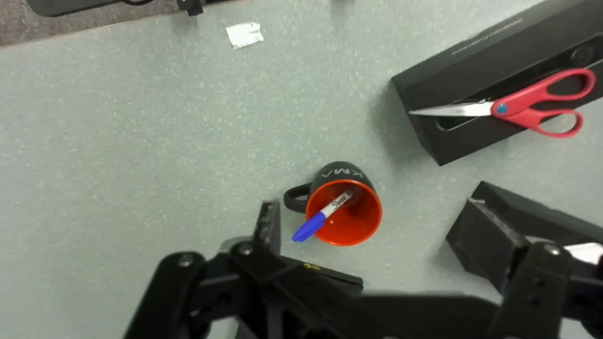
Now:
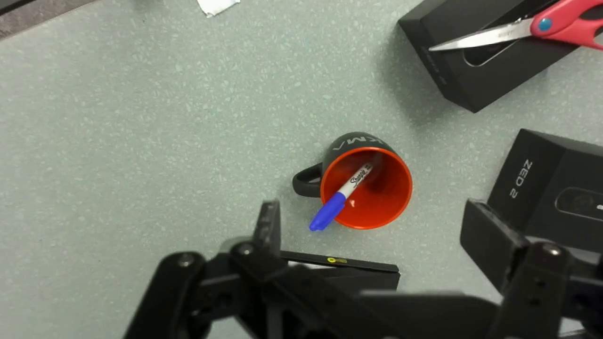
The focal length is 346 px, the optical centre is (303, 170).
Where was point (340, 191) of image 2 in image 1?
[322, 211]
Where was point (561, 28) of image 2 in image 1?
[514, 113]
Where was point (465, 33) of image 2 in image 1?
[440, 104]
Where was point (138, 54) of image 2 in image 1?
[169, 68]
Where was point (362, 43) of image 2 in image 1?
[359, 90]
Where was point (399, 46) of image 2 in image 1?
[390, 98]
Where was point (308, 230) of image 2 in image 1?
[291, 239]
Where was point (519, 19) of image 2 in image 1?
[483, 100]
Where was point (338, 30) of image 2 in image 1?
[341, 76]
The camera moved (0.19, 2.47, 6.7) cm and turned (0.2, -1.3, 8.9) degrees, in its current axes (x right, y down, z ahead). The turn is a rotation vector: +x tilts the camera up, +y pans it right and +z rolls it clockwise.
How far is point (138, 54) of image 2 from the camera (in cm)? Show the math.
In image 1: (169, 68)
Lens distortion: small
Corrected for the turn = (169, 68) rotated by (-0.2, 1.3, -8.9) degrees = (164, 91)
Shift in y = 91 − 54 = 37 px
Pixels from centre = 91 − 170 = -79 px
Depth = (focal length × move down − pixels from centre × move ahead) / shift = (346 × 2.47 − (-79) × 6.7) / 37 = (854.62 − (-529.3)) / 37 = 1383.92 / 37 = 37.4 cm
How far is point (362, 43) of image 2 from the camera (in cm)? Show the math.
In image 1: (359, 90)
Lens distortion: small
Corrected for the turn = (359, 90) rotated by (-0.2, 1.3, -8.9) degrees = (354, 83)
Shift in y = 83 − 43 = 40 px
Pixels from centre = 83 − 170 = -87 px
Depth = (focal length × move down − pixels from centre × move ahead) / shift = (346 × 2.47 − (-87) × 6.7) / 40 = (854.62 − (-582.9)) / 40 = 1437.52 / 40 = 35.9 cm
